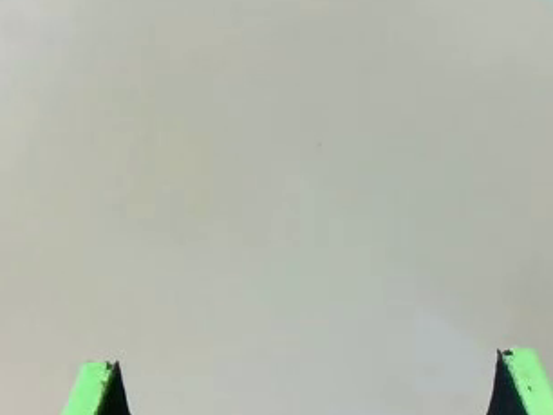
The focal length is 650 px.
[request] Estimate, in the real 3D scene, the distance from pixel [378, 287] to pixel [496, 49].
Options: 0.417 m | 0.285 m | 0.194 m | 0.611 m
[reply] 0.194 m
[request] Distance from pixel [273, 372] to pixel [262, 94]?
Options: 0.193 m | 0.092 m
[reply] 0.193 m
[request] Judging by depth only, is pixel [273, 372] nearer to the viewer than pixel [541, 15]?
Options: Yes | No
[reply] Yes
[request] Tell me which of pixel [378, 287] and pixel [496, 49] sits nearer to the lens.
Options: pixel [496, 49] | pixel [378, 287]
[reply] pixel [378, 287]
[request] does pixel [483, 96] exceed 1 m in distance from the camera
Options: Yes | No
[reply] No
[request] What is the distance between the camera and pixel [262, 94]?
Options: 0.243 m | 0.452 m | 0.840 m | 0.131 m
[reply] 0.452 m
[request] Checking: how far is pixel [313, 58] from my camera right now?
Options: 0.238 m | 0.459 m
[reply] 0.459 m
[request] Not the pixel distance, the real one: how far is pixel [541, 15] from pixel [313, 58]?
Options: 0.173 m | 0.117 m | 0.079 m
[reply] 0.173 m
